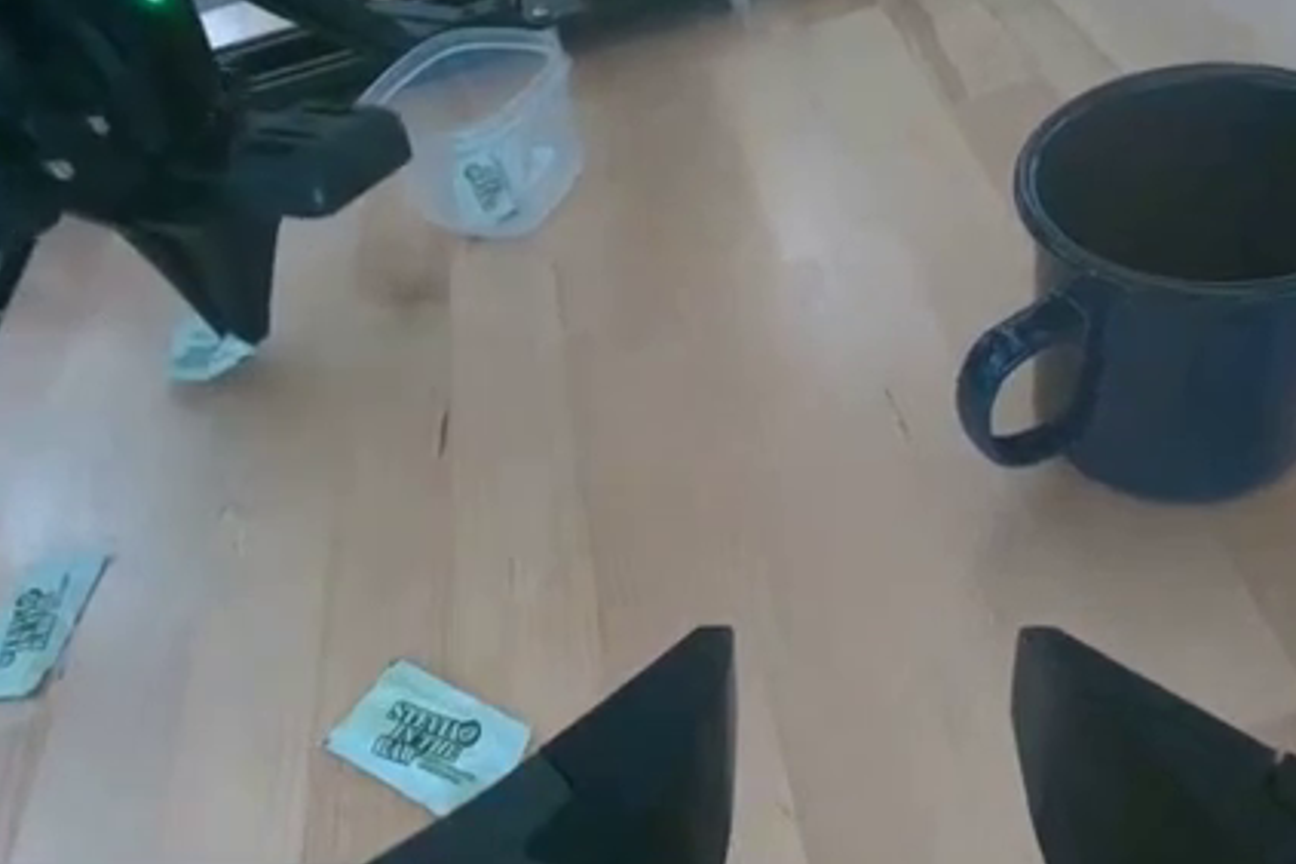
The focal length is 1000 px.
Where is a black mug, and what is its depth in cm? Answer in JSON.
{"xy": [1227, 182], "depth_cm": 30.4}
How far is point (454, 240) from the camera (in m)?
0.467
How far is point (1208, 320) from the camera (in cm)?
24.3
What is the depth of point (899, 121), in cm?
46.2
